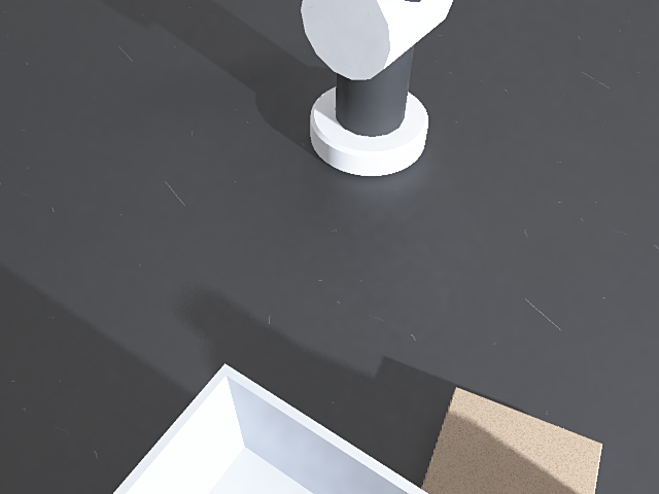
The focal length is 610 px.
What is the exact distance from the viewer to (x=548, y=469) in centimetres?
43.3

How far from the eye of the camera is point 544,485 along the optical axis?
1.399 feet

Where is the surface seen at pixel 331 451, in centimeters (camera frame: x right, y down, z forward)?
(0.1, 12.1, 36.0)

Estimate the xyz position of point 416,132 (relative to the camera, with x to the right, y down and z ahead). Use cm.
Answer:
(9.4, -12.4, 65.3)

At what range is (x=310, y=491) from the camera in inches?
17.56

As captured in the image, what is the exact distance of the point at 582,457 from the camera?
0.439m

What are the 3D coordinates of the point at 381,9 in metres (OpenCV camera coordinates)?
(0.043, -0.198, 0.505)

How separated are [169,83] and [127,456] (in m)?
0.469

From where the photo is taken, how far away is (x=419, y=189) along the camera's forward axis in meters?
0.647

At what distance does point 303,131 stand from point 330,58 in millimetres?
138

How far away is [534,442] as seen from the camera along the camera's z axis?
1.463 feet

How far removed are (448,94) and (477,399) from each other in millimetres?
422

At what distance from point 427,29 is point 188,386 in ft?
1.281

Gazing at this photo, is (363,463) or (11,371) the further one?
(11,371)

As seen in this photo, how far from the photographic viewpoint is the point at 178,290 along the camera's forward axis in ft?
1.842

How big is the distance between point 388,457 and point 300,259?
0.205 meters

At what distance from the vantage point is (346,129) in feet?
2.142

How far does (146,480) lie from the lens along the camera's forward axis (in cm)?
34.6

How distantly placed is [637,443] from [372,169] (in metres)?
0.353
